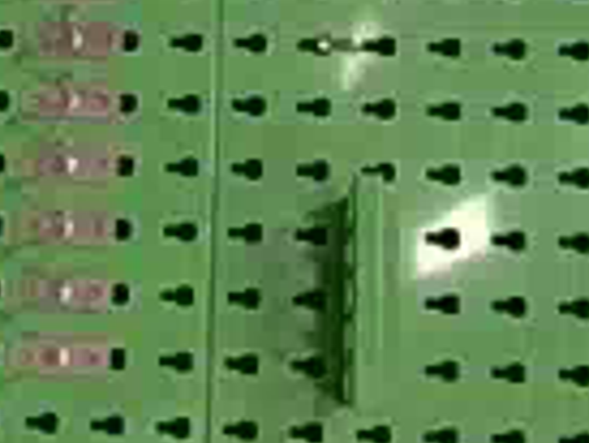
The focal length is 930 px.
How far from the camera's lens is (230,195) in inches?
28.24

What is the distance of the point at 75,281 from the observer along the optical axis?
27.22 inches

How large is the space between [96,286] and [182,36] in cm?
20.6

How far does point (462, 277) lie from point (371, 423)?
5.70 inches

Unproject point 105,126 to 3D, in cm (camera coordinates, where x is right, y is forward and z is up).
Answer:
(-14.7, 71.4, 7.3)

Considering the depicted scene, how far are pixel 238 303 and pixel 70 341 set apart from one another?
0.131 m

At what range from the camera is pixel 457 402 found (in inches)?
28.00

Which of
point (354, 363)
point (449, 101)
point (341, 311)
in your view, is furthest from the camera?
point (449, 101)

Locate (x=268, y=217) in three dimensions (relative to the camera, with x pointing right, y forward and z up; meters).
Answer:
(-0.022, 0.718, 0.003)

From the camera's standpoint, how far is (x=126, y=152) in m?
0.713

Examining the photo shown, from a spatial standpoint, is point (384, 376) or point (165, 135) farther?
point (165, 135)

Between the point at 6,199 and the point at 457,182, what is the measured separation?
34.6 centimetres

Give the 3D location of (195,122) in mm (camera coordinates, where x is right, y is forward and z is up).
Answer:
(-78, 724, 76)

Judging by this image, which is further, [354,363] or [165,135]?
[165,135]

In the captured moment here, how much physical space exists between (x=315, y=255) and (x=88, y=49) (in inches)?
9.39

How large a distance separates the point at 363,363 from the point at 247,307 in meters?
0.118

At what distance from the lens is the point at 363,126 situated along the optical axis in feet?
2.423

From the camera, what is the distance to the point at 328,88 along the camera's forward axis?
741 millimetres

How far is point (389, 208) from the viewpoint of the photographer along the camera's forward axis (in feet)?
2.161

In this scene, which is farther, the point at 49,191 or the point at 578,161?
the point at 578,161

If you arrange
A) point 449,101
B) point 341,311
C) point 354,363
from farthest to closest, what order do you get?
point 449,101 > point 341,311 > point 354,363

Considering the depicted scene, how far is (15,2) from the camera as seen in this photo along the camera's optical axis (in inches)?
28.49

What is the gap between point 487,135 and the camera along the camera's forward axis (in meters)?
0.749
